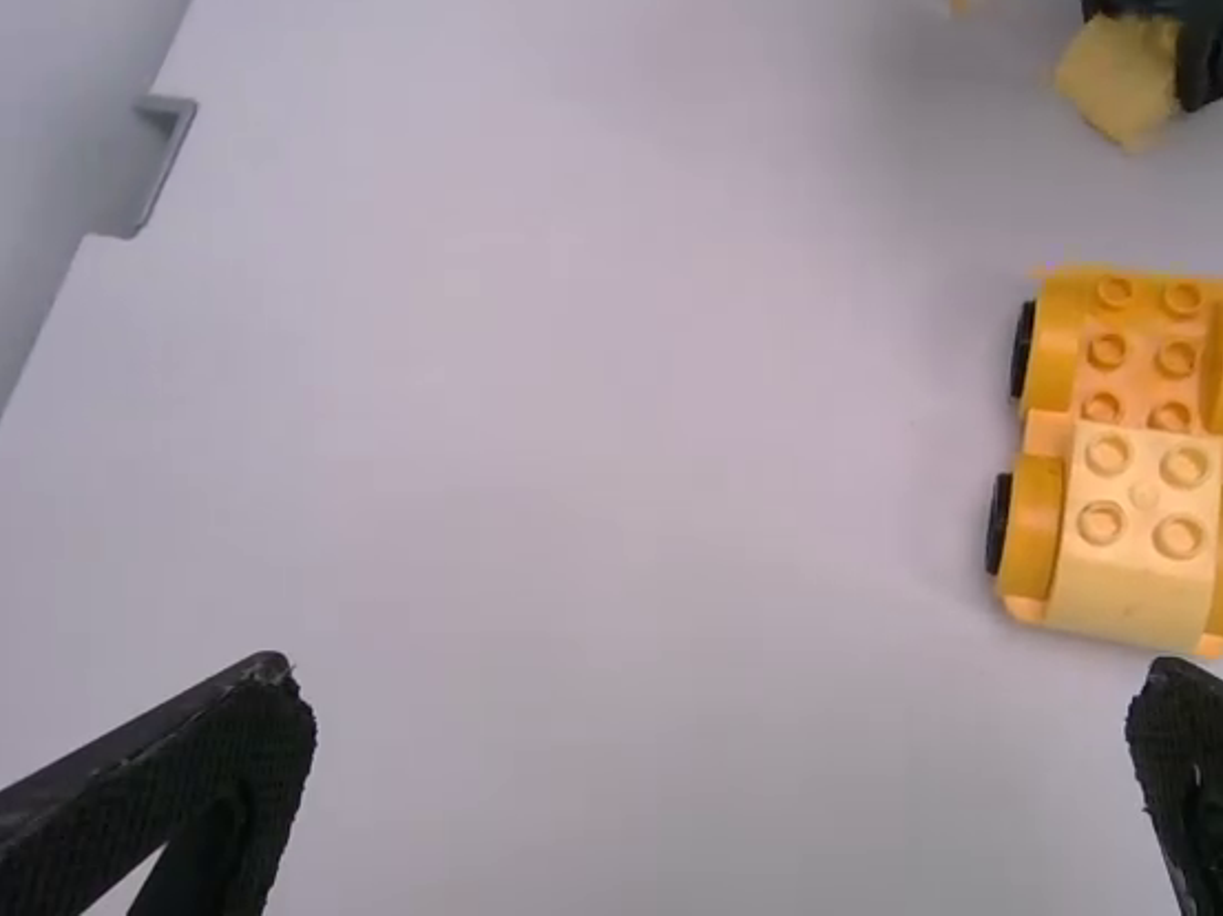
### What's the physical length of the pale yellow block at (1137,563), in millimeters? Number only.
49

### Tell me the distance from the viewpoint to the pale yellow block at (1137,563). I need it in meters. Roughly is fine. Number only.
0.19

